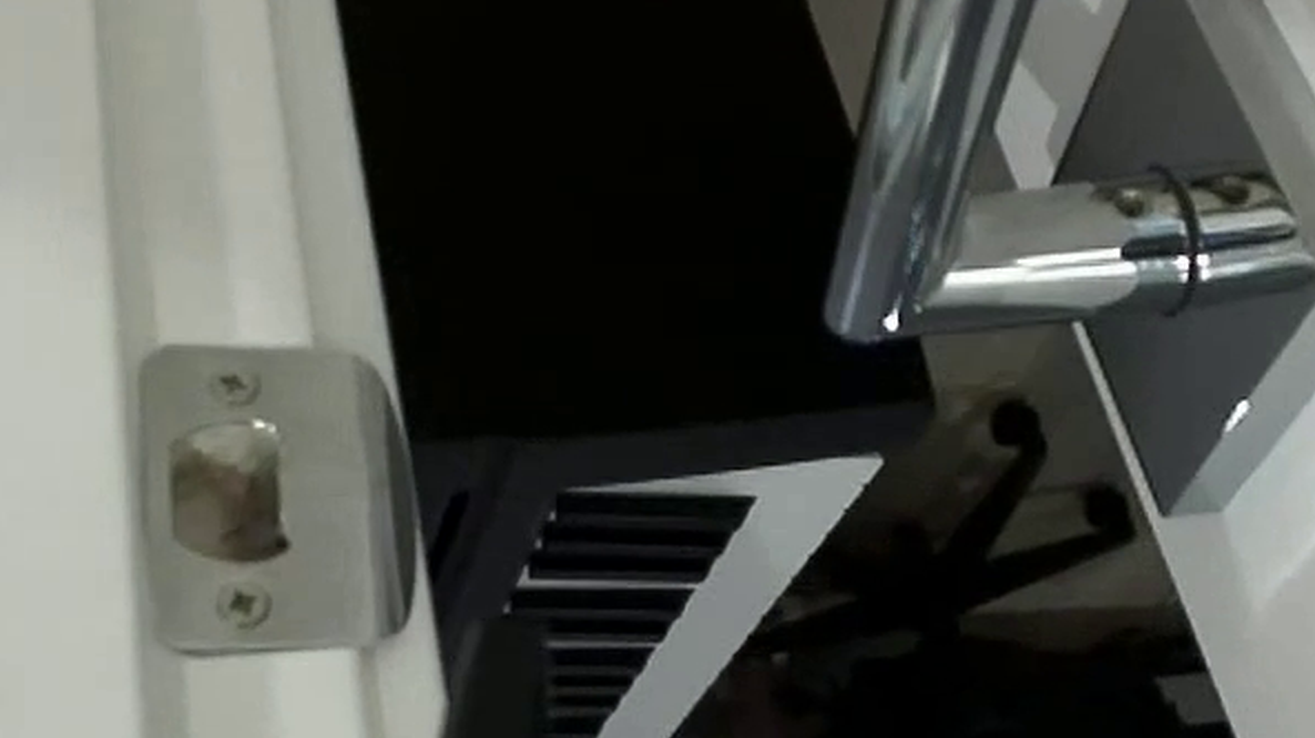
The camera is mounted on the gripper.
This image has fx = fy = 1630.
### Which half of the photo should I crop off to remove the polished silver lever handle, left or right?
Right.

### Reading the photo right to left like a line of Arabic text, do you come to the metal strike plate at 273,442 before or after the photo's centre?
After.

